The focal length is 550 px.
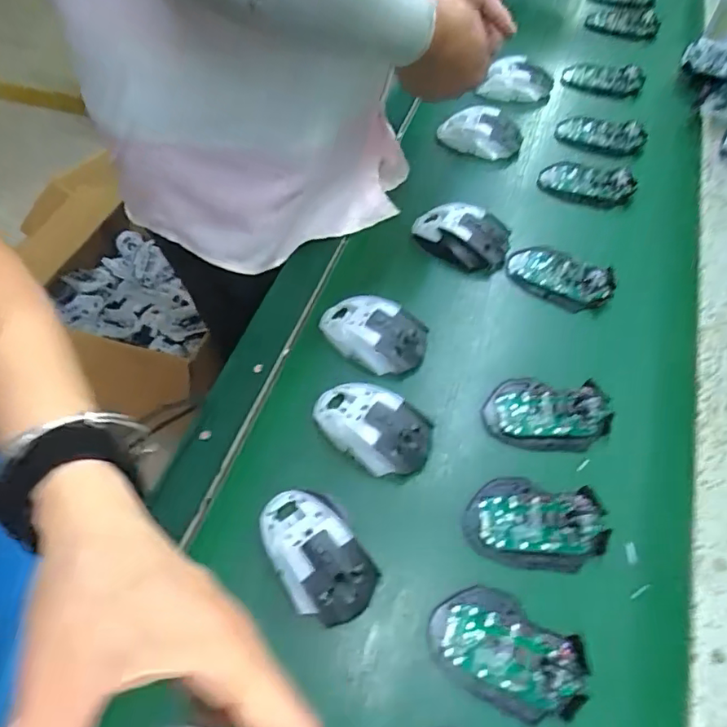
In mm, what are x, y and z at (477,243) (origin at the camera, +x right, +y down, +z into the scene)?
(131, -138, 627)

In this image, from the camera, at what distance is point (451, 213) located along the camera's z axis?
0.635m

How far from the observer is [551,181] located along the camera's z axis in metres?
0.709

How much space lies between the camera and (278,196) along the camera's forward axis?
1.913 feet

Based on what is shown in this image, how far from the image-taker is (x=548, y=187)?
2.311ft

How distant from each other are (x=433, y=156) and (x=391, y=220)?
151mm

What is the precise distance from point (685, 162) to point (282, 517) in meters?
0.704

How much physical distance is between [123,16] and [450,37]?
0.904 feet

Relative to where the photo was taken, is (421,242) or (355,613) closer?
(355,613)

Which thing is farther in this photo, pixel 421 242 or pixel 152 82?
pixel 421 242

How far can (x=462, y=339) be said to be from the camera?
22.80 inches

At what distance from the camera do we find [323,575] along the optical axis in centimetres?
42.1

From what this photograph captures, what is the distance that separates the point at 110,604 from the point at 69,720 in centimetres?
3.2

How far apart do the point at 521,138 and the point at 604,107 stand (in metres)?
0.191

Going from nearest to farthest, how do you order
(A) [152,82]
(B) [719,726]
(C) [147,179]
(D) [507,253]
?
(B) [719,726] < (A) [152,82] < (C) [147,179] < (D) [507,253]

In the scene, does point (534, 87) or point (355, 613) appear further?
point (534, 87)

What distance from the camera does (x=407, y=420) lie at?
49.5 centimetres

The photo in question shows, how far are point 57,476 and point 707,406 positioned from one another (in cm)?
55.0

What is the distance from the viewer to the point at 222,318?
28.13 inches

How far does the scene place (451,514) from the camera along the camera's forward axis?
0.471 m

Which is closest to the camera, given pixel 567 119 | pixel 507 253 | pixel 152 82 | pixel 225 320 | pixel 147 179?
pixel 152 82

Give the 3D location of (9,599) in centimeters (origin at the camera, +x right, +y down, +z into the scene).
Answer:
(-19.8, 13.2, 30.5)

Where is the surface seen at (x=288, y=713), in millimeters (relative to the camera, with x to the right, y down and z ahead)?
(-25, 118, 183)
